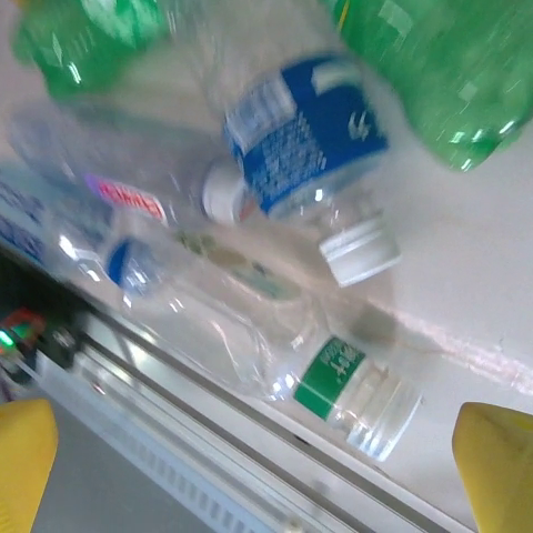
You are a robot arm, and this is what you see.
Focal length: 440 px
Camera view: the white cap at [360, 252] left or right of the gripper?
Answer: Right.
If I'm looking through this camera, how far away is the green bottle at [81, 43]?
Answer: Approx. 23.8 centimeters.
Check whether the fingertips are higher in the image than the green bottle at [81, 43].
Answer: Nope.
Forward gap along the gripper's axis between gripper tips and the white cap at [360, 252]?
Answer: Approx. 9.6 centimeters.
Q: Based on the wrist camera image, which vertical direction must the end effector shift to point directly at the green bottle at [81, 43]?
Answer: Up.
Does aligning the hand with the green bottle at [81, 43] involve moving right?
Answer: Nope.
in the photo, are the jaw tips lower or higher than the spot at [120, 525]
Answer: Higher.
